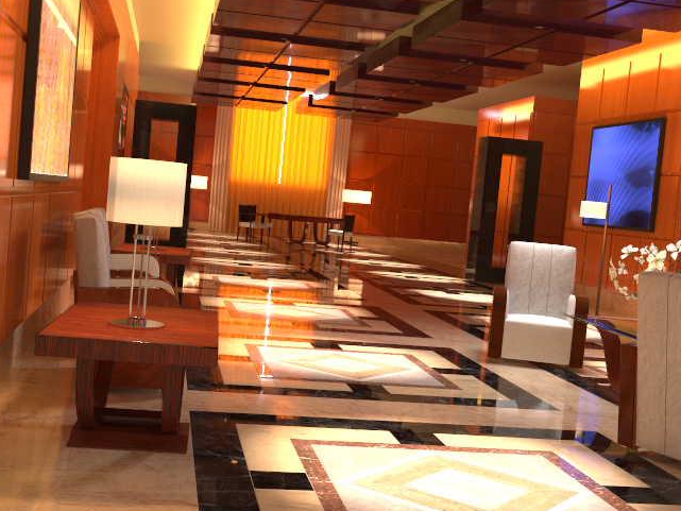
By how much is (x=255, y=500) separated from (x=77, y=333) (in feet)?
3.29

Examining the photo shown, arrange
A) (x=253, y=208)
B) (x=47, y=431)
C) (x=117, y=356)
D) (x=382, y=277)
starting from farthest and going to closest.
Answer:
(x=253, y=208) → (x=382, y=277) → (x=47, y=431) → (x=117, y=356)

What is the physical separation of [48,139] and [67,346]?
7.56 feet

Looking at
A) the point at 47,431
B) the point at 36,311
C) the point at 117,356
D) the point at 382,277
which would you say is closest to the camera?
the point at 117,356

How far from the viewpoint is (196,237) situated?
22450 millimetres

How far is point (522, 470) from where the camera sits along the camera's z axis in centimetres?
440

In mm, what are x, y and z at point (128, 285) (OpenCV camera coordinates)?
(-1294, 181, 5700)

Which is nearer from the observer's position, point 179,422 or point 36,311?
point 179,422

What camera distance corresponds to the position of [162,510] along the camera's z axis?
11.1 ft

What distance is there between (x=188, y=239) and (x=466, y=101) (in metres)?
9.07

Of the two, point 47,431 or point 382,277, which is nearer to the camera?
point 47,431

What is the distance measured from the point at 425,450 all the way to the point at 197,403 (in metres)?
1.32

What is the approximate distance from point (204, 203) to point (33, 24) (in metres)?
22.0

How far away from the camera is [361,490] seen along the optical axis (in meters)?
3.85

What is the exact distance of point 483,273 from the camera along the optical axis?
53.3 feet

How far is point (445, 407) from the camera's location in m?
5.64

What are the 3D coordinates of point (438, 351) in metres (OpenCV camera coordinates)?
(0.81, 0.80, 7.86)

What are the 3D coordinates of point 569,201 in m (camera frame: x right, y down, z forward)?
(3.53, -0.84, 14.62)

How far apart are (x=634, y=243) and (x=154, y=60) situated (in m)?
14.0

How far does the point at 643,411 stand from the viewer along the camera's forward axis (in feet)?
15.8

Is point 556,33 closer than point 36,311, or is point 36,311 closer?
point 36,311

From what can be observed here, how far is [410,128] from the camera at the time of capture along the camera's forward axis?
2767 centimetres

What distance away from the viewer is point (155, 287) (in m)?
5.19
